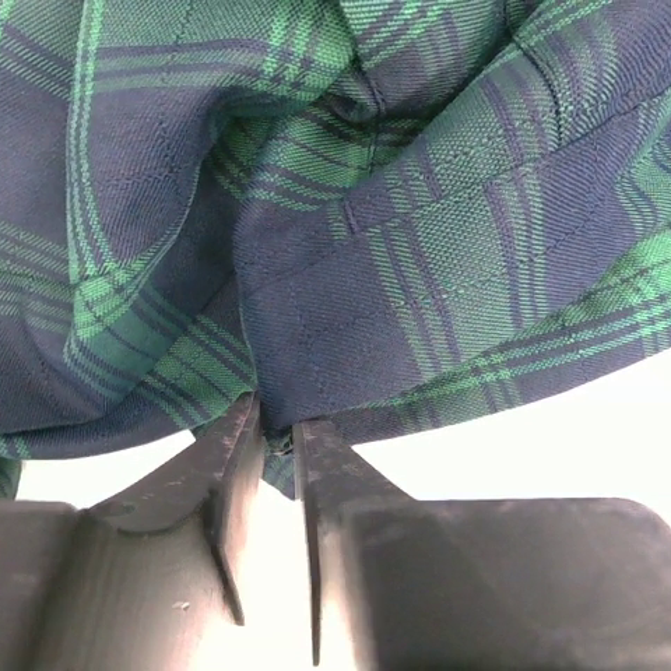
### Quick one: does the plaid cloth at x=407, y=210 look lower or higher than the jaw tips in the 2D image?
higher

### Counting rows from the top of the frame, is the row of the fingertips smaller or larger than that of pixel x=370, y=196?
larger

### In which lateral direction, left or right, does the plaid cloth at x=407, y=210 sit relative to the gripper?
right

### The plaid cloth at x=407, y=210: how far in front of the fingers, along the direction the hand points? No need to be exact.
approx. 1 inch

